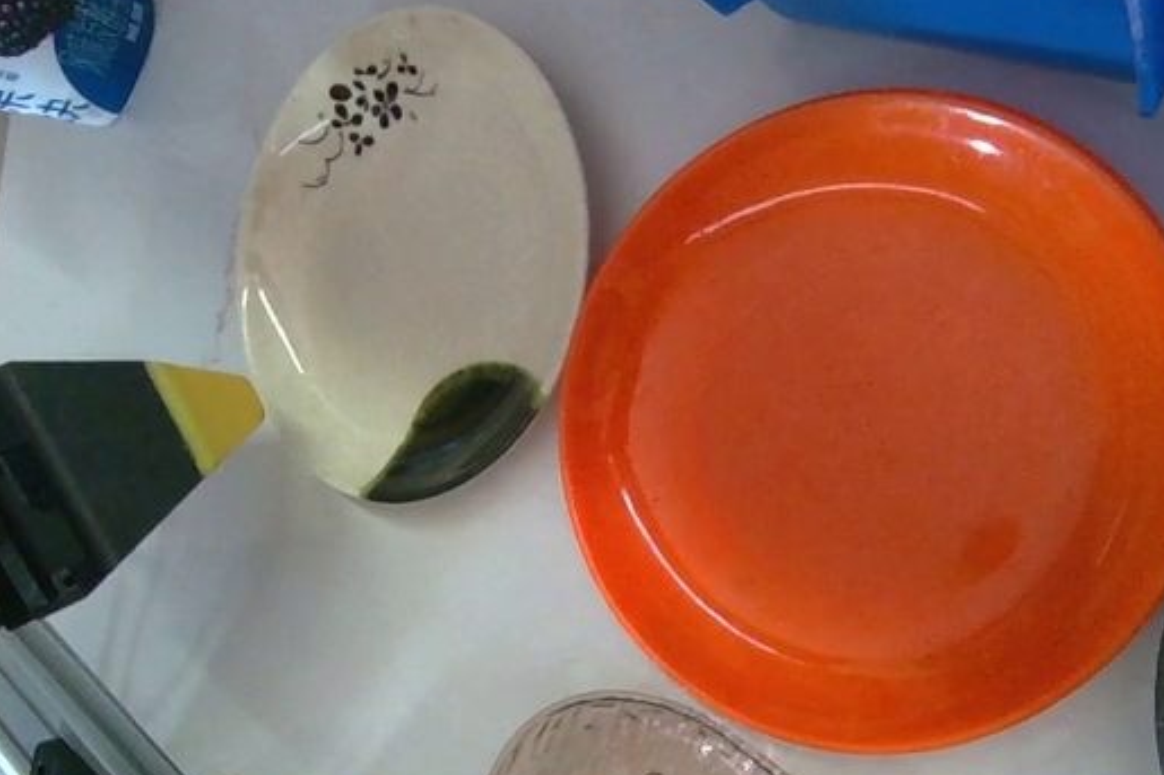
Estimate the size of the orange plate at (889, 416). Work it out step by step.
True size ~ 14.9 cm
Opposite edges: (674, 678), (1104, 163)
Size in the image = sqrt((1104 - 674)**2 + (678 - 163)**2) = 671 px
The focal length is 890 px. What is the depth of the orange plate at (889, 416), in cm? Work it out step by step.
Distance from the camera = focal length * true size / size in the image = 890 * 14.9 / 671 = 19.8 cm
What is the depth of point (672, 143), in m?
0.240
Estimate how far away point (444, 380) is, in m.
0.285
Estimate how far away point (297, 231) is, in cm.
31.4
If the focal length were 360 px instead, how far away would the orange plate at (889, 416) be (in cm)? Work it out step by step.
Distance from the camera = focal length * true size / size in the image = 360 * 14.9 / 671 = 8.0 cm
